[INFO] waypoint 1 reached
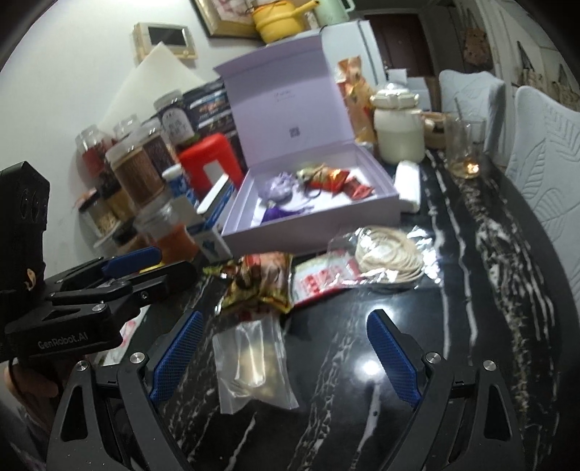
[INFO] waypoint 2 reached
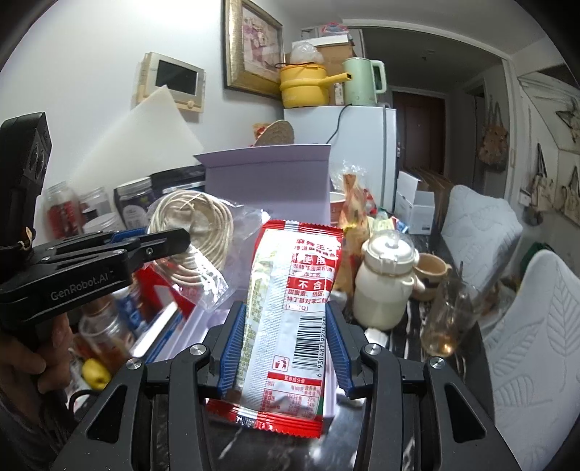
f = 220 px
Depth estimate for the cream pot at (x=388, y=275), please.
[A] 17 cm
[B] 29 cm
[B] 29 cm

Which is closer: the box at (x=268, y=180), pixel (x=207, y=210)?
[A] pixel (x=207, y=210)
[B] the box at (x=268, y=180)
[A] pixel (x=207, y=210)

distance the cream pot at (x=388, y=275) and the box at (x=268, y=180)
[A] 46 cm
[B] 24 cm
[B] 24 cm

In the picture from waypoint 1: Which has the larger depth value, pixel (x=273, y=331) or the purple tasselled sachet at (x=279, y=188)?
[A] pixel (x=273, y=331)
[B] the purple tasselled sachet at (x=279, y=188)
[B] the purple tasselled sachet at (x=279, y=188)

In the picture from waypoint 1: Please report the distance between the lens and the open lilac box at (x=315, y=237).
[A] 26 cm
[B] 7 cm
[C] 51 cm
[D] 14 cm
[A] 26 cm

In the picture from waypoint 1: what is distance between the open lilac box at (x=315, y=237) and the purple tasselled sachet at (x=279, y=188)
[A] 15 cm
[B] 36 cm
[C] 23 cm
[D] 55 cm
[A] 15 cm

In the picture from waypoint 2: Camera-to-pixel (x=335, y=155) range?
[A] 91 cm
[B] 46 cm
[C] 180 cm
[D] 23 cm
[A] 91 cm

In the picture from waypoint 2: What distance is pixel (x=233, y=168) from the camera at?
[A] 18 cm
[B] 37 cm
[B] 37 cm

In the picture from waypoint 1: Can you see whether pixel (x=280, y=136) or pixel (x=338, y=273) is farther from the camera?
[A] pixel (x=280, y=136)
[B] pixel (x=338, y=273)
[A] pixel (x=280, y=136)

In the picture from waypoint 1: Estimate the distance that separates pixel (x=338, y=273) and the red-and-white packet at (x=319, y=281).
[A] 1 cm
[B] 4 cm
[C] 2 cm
[C] 2 cm

